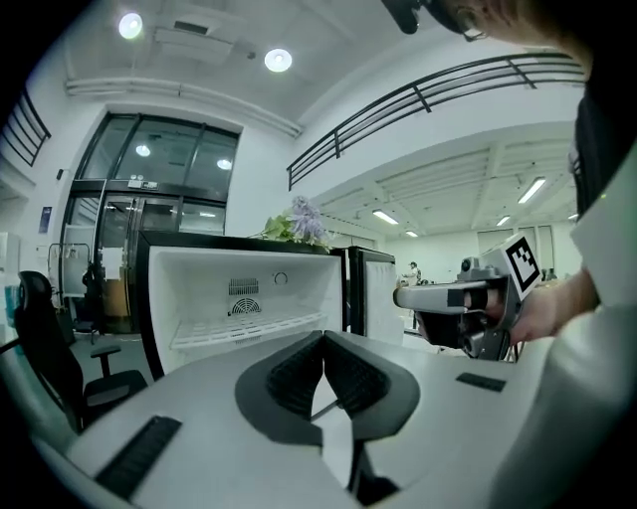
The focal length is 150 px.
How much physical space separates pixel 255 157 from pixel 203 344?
367.7cm

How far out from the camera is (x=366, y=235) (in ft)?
16.225

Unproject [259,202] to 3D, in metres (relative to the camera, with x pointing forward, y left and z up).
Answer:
(2.845, 1.243, 1.102)

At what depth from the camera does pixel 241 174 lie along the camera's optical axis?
2639 millimetres

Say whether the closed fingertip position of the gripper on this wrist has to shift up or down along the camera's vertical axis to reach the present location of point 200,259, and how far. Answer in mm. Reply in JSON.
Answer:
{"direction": "up", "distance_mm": 47}

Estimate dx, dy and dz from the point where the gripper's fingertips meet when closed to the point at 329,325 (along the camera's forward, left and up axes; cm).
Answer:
(28.3, -1.9, -14.0)

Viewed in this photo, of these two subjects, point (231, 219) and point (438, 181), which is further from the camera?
point (231, 219)

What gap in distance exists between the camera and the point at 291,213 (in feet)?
1.071

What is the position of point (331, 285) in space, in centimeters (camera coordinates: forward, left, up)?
(39.5, -3.1, -8.0)

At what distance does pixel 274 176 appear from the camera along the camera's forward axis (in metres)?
3.025

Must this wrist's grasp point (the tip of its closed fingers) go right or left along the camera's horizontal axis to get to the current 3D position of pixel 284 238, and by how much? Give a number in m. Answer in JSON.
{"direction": "left", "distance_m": 0.084}

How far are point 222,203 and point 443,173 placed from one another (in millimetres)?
4026

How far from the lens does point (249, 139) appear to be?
2.688 metres

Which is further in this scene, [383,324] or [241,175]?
[241,175]

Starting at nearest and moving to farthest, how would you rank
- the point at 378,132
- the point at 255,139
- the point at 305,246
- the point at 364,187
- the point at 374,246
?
the point at 305,246 → the point at 378,132 → the point at 364,187 → the point at 255,139 → the point at 374,246

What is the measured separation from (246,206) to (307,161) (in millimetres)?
1544

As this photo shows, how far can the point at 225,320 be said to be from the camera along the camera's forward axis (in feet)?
1.106

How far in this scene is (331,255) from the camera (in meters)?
0.366

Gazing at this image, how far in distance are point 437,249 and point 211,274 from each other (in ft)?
19.821

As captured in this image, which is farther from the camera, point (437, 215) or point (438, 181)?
point (437, 215)

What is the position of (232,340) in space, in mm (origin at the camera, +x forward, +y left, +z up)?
(232, 161, -156)

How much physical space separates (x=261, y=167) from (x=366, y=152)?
89.64 inches

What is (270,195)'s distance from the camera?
297.5 cm

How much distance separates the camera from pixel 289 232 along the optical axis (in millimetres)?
309

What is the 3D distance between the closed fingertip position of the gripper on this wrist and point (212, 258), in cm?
23.3

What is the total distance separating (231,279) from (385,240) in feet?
19.416

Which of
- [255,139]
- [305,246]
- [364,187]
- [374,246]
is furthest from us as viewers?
[374,246]
